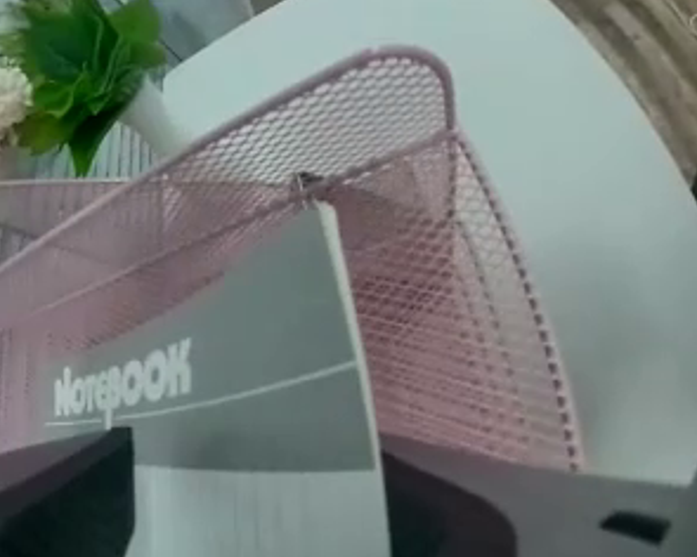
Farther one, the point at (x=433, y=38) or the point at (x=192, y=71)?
The point at (x=192, y=71).
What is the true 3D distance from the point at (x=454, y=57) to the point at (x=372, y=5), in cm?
Approximately 16.4cm.
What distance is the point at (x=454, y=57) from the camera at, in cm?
Approximately 41.0cm.
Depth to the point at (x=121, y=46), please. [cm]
It's roughly 20.8cm from the lens.
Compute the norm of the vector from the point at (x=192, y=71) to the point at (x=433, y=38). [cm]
Straight line: 41.4cm.
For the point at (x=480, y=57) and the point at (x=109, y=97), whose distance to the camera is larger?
Farther: the point at (x=480, y=57)
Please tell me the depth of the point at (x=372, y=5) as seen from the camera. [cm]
It's 46.2cm away.
